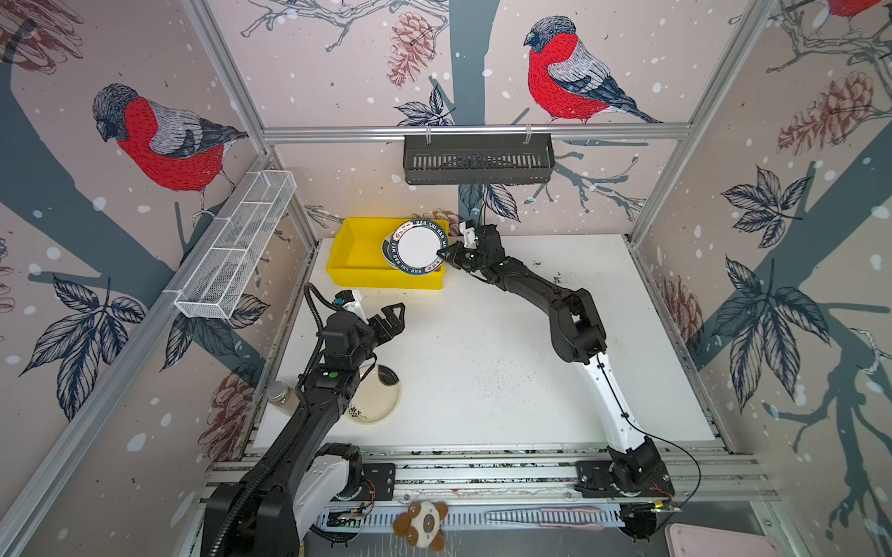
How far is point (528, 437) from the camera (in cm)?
81.0
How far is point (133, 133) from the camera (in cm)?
61.1
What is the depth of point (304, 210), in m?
1.191
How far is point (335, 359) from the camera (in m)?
0.636
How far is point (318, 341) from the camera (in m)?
0.627
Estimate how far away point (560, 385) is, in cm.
88.6
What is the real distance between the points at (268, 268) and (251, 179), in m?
0.265
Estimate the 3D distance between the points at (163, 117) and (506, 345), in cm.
94.9
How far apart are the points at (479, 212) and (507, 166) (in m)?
0.204
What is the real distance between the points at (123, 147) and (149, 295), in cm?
26.7
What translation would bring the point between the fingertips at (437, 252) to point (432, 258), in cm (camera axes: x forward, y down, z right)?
0.3, 1.7, -1.6
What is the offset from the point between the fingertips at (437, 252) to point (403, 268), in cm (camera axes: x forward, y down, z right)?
-0.9, 4.7, -10.4
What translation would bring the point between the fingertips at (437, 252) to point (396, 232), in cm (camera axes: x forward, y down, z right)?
2.1, -6.3, -13.1
